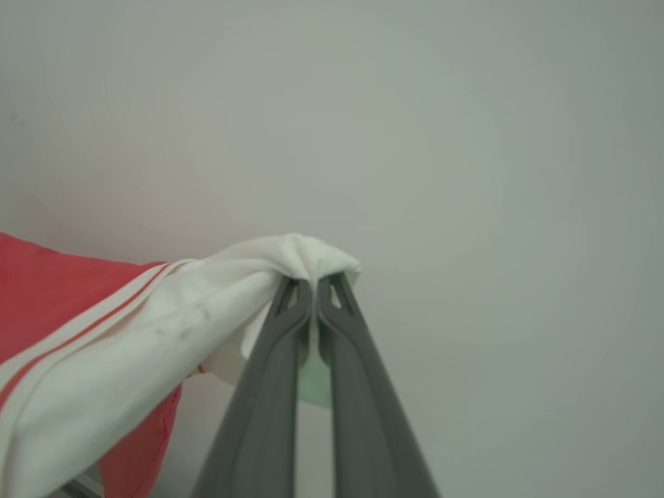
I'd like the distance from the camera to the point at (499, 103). 23.8cm from the camera.
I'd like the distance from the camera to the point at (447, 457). 34.5cm from the camera.
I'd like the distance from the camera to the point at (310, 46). 23.9cm from the camera.
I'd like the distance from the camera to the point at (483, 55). 23.2cm from the camera.
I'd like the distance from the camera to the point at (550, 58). 22.8cm from the camera.
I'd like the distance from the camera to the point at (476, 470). 34.4cm from the camera.
